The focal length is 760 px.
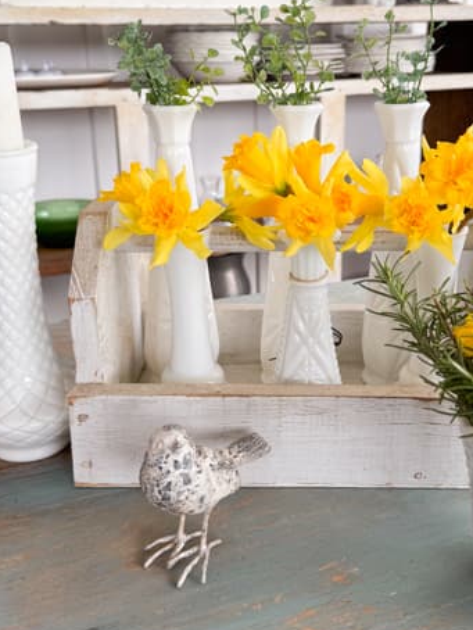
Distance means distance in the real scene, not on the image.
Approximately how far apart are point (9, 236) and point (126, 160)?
1131mm

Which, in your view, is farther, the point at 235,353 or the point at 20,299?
the point at 235,353

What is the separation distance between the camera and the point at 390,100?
711mm

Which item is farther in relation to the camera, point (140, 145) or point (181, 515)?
point (140, 145)

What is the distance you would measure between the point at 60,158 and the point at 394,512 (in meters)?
1.64

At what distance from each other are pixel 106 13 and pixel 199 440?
4.04 ft

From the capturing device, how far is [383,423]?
0.66 meters

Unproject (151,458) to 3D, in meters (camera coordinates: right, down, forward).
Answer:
(-0.06, 0.11, 0.57)

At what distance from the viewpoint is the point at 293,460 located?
681 mm

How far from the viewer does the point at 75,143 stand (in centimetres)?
206

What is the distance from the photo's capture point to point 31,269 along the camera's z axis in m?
0.72

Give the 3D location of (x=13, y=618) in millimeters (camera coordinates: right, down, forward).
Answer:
(-156, 212, 552)

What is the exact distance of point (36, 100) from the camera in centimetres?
162

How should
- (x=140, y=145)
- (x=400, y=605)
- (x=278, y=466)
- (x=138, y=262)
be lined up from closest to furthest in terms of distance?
(x=400, y=605), (x=278, y=466), (x=138, y=262), (x=140, y=145)

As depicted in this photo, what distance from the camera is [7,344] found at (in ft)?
2.35

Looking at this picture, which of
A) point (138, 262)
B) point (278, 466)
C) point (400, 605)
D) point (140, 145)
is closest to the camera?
point (400, 605)

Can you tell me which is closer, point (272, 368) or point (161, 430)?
point (161, 430)

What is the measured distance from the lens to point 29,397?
720 millimetres

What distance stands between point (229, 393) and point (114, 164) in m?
1.58

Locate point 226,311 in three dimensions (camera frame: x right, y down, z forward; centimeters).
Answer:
(-1, 0, 90)

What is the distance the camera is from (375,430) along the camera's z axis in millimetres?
660

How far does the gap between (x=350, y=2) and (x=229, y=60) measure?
1.55 ft

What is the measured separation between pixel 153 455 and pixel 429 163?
1.03ft
